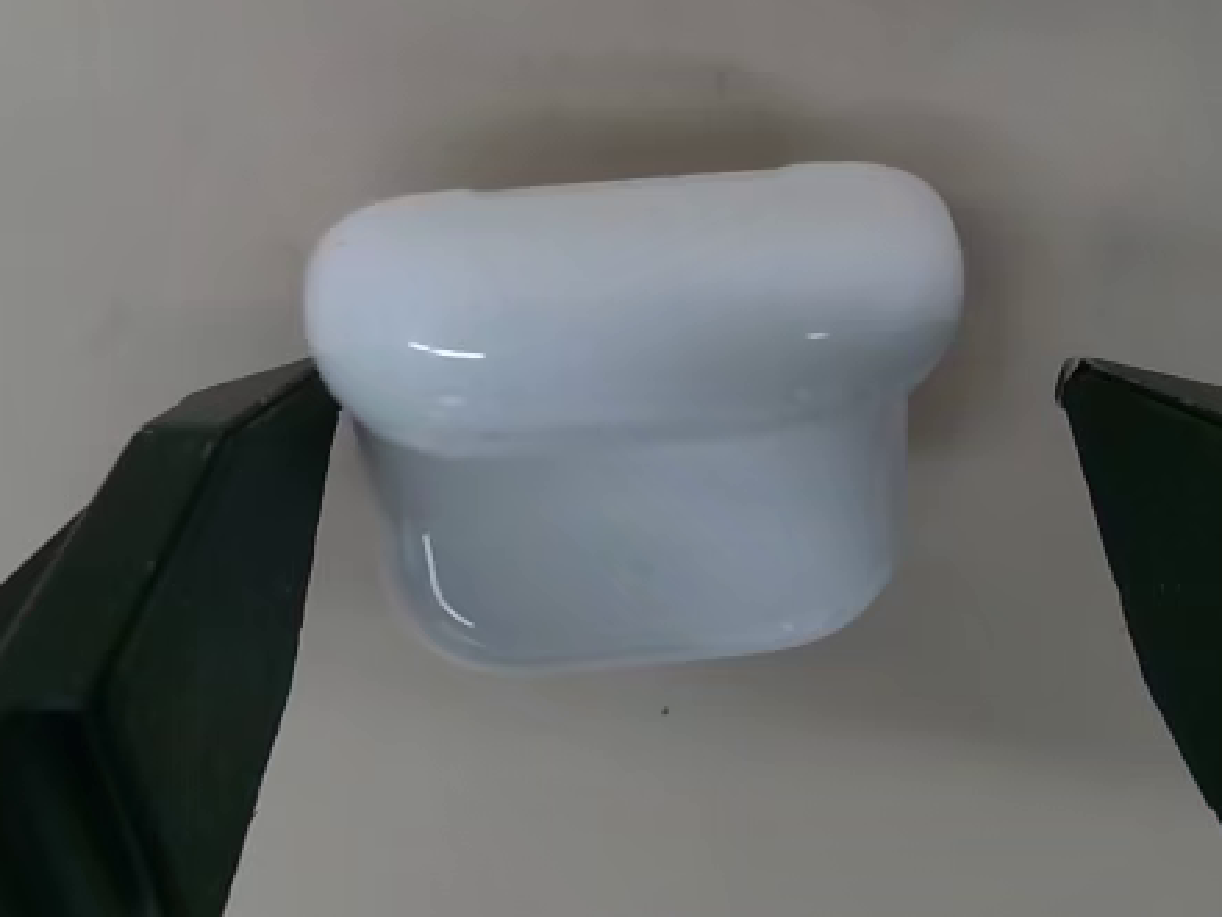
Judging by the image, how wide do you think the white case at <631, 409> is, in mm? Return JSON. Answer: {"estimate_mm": 45}
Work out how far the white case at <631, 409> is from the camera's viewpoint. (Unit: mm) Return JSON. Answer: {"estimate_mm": 83}
